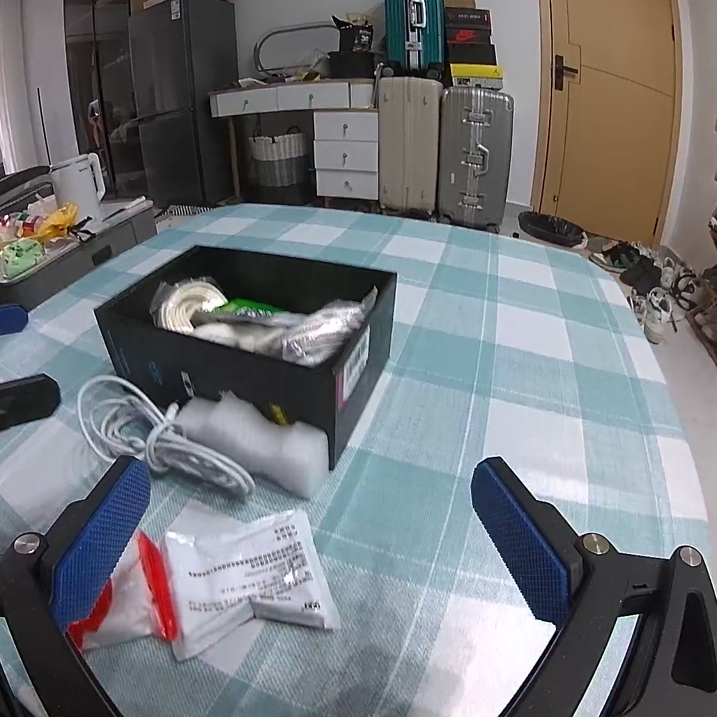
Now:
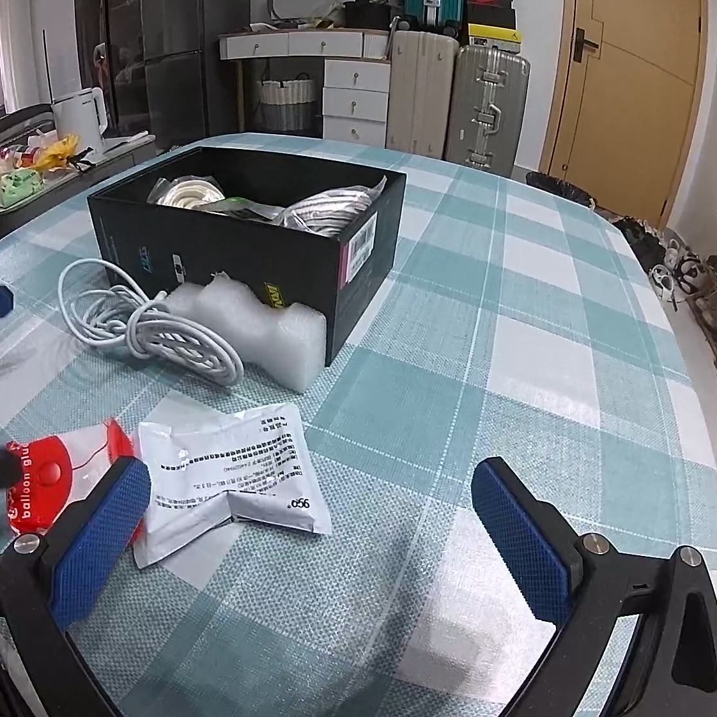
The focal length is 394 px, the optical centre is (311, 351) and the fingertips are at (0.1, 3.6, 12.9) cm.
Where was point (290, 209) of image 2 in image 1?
[288, 335]
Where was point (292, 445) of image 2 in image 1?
[303, 553]
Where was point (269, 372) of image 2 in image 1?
[278, 482]
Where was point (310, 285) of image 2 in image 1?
[311, 407]
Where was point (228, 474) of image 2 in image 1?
[248, 579]
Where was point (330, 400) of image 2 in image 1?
[335, 504]
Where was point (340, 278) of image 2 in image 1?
[338, 400]
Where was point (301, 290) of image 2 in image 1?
[303, 410]
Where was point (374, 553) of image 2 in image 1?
[378, 638]
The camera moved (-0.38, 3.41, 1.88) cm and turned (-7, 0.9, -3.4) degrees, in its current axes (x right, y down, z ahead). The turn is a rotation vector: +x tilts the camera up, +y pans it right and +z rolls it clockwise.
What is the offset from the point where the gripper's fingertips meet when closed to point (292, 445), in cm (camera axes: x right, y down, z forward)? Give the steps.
In image 1: (303, 553)
Lens distortion: too large to triangulate
Depth ≈ 15.5 cm
Right of the camera = (x − centre x) × depth ÷ focal length = (292 − 311) × 15.5 ÷ 394 = -0.7 cm
Down from the camera = (y − centre y) × depth ÷ focal length = (445 − 351) × 15.5 ÷ 394 = 3.7 cm
Offset = (right, down, depth) − fingertips = (-0.7, 3.7, 15.5) − (0.1, 3.6, 12.9) = (-0.8, 0.1, 2.6) cm
Would closing now pinch that exact spot? no
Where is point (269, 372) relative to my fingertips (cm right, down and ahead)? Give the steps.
In image 1: (278, 482)
Lens distortion: too large to triangulate
Depth ≈ 19.2 cm
Right of the camera = (x − centre x) × depth ÷ focal length = (269 − 311) × 19.2 ÷ 394 = -2.0 cm
Down from the camera = (y − centre y) × depth ÷ focal length = (372 − 351) × 19.2 ÷ 394 = 1.0 cm
Offset = (right, down, depth) − fingertips = (-2.0, 1.0, 19.2) − (0.1, 3.6, 12.9) = (-2.1, -2.6, 6.3) cm
Would closing now pinch that exact spot? no
